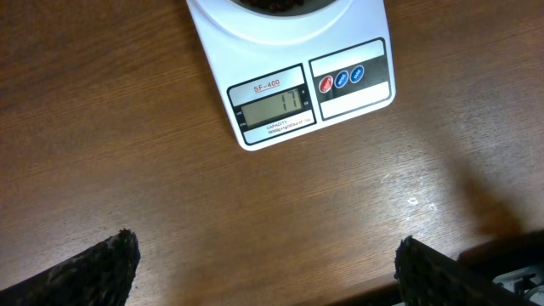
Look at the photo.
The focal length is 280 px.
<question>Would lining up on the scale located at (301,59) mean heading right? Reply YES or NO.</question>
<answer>YES</answer>
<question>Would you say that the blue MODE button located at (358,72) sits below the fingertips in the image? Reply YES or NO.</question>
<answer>NO.</answer>
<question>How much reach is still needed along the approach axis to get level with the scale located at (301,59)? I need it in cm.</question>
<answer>About 17.3 centimetres along the axis.</answer>
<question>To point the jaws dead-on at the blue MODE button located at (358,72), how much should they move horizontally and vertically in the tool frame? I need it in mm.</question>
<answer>It's 76 millimetres to the right and 29 millimetres up.</answer>
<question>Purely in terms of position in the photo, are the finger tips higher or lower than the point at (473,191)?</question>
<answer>The finger tips are lower in the photo.</answer>
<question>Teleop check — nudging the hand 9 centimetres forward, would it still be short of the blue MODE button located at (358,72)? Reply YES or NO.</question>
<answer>YES</answer>
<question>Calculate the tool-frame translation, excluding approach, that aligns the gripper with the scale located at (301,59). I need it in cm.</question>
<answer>In the gripper frame, pointing the fingers straight at the scale located at (301,59) calls for a shift of 2.5 centimetres to the right and 4.1 centimetres up.</answer>
